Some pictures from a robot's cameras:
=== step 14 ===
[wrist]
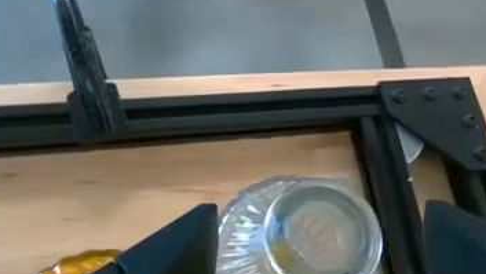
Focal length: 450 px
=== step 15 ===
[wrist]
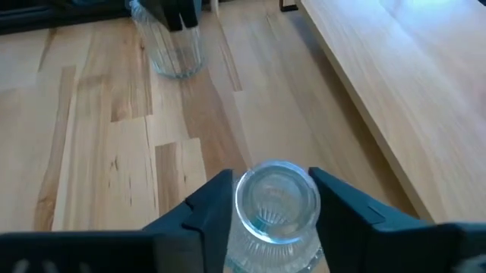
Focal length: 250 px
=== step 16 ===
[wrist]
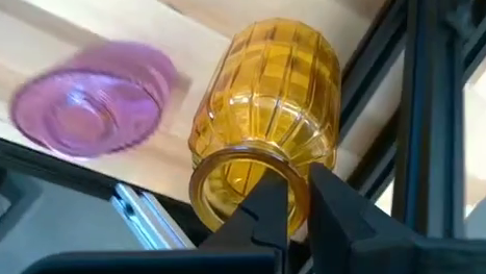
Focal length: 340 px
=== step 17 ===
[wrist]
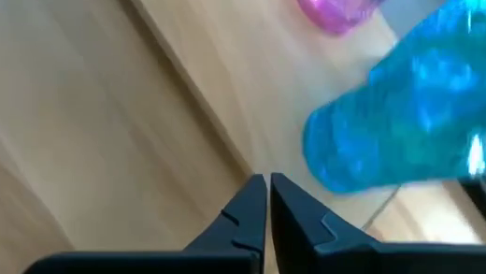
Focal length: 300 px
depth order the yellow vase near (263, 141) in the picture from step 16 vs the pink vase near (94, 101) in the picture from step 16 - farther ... The pink vase.
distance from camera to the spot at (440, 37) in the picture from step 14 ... 1.4 metres.
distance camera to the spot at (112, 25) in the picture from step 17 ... 0.2 metres.
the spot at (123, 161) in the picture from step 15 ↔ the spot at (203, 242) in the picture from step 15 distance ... 0.2 metres.
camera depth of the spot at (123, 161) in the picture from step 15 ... 0.2 metres.
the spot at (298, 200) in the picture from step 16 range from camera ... 0.1 metres.
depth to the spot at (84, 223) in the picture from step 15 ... 0.2 metres.
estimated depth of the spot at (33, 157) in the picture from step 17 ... 0.2 metres.
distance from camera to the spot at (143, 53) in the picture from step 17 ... 0.2 metres.
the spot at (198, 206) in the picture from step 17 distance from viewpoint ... 0.2 metres.
